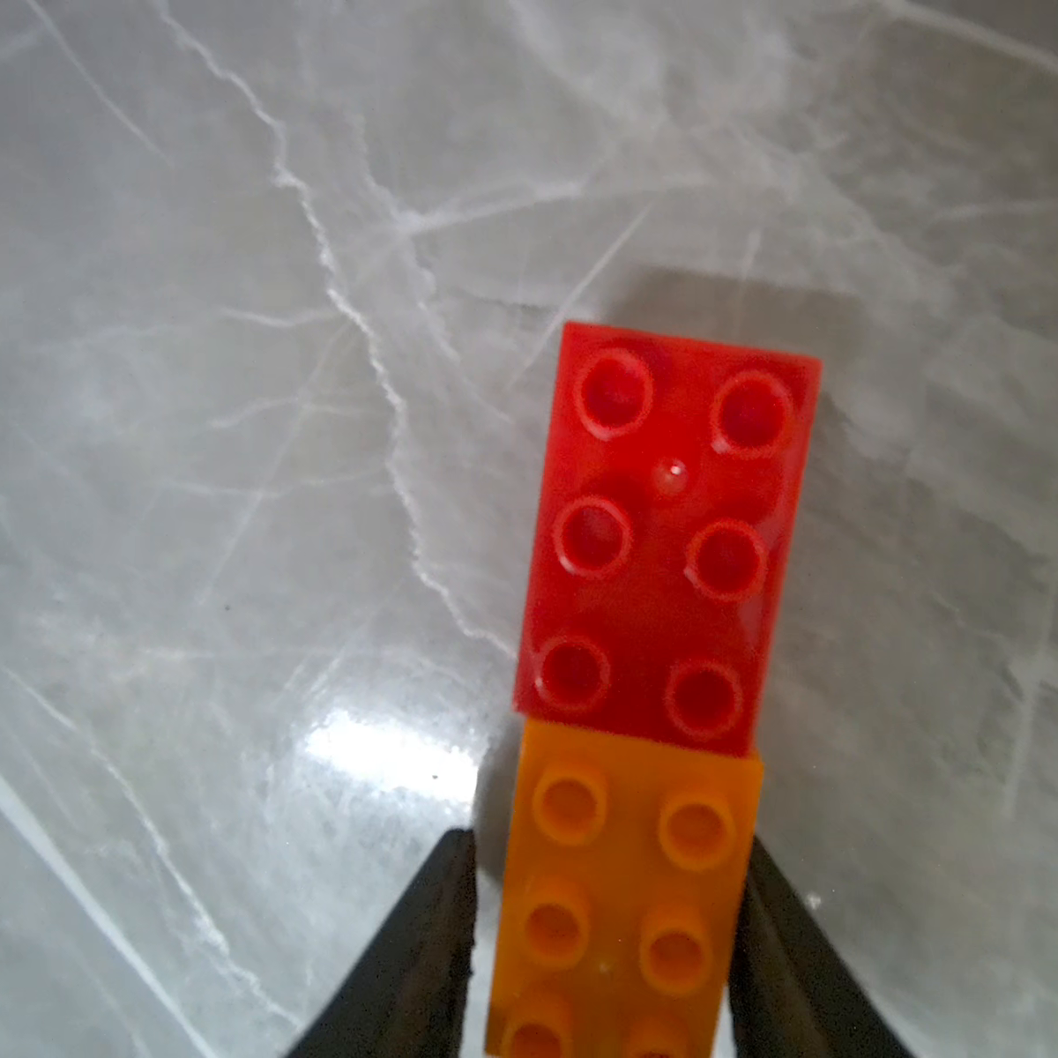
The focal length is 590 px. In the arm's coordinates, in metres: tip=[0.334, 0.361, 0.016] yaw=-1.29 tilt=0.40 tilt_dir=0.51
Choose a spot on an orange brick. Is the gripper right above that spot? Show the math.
Orange brick: at (626, 917)
Spot straight below the gripper: (599, 865)
Error right in the picture ≈ 0.005 m
Error up in the picture ≈ 0.004 m
Picture right, in the arm's axes = (cos(yaw), sin(yaw)) = (cos(-1.29), sin(-1.29)) = (0.277, -0.961)
Picture up, in the arm's axes = (-sin(yaw), cos(yaw)) = (0.961, 0.277)
Move = error right × picture right + error up × picture up = 0.005 × (0.277, -0.961) + 0.004 × (0.961, 0.277) = (0.005, -0.004) m
Goal = tip + move = (0.334, 0.361) + (0.005, -0.004) = (0.339, 0.357) m
Distance to move = √(0.005² + (-0.004)²) = 0.006 m
Lined up (within 0.02 m)? 0.006 < 0.02, so yes
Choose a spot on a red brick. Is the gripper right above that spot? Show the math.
Red brick: at (672, 540)
Spot straight below the gripper: (599, 865)
Error right in the picture ≈ 0.011 m
Error up in the picture ≈ 0.051 m
Picture right, in the arm's axes = (cos(yaw), sin(yaw)) = (cos(-1.29), sin(-1.29)) = (0.277, -0.961)
Picture up, in the arm's axes = (-sin(yaw), cos(yaw)) = (0.961, 0.277)
Move = error right × picture right + error up × picture up = 0.011 × (0.277, -0.961) + 0.051 × (0.961, 0.277) = (0.052, 0.004) m
Goal = tip + move = (0.334, 0.361) + (0.052, 0.004) = (0.386, 0.365) m
Distance to move = √(0.052² + 0.004²) = 0.052 m
Lined up (within 0.02 m)? 0.052 ≥ 0.02, so no
